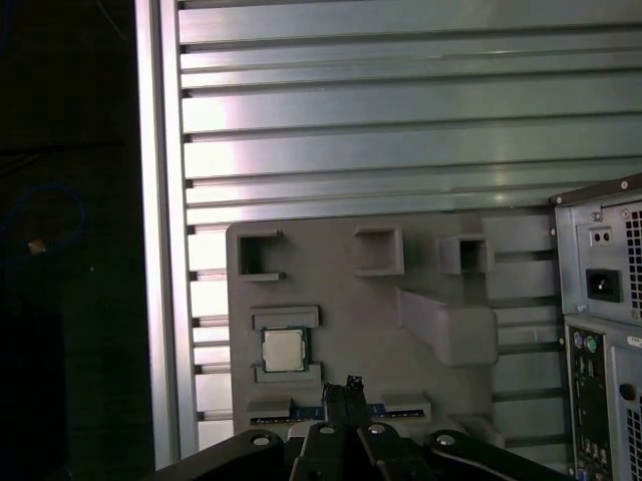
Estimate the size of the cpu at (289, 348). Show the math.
Actual size ~ 3.8 cm
Edges: (261, 350), (309, 348)
Size in pixels = sqrt((309 - 261)**2 + (350 - 348)**2) = 48 px
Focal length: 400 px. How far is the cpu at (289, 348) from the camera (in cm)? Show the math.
Distance = focal length * actual size / size in pixels = 400 * 3.8 / 48 = 31.7 cm
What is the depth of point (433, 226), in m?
0.34
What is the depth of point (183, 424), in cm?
33.6
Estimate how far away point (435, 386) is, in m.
0.33
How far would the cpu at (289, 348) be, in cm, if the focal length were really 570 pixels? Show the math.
Distance = focal length * actual size / size in pixels = 570 * 3.8 / 48 = 45.1 cm
